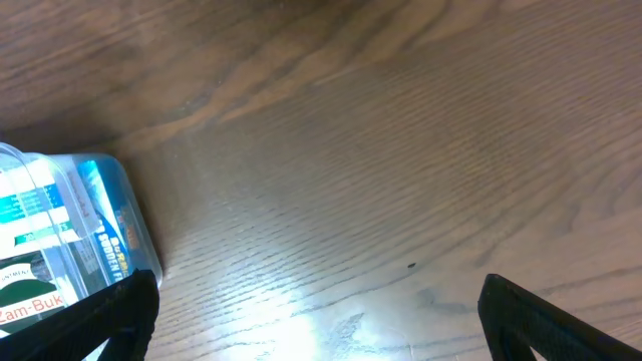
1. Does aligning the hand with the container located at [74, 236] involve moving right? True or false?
false
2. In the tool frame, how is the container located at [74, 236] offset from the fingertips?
left: 147 mm / down: 41 mm / forward: 90 mm
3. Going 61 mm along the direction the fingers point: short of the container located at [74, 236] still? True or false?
true
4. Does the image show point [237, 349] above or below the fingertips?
below
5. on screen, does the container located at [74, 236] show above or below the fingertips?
above
